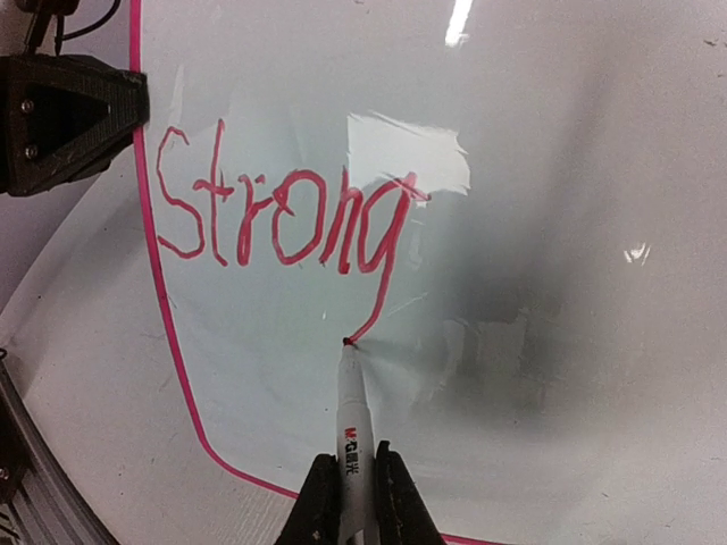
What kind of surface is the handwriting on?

A glossy white writing surface

Less than 56mm from the camera: is that where the white red-tipped marker @ (353, 437) is? (Y/N)

N

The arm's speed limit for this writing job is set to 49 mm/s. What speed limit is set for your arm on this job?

49 mm/s

Say the depth of the spot at pixel (675, 383). Give it in mm. Just the number.

106

Roughly how far is the spot at pixel (549, 233) from the white red-tipped marker @ (353, 437) in the actual scene? Give it in mm. Just the number.

81

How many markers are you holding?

You are holding one marker.

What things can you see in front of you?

I can see a white board with red handwriting and a pink-red border line, a white marker, black gripper fingers, and a black mechanical part at the upper left.

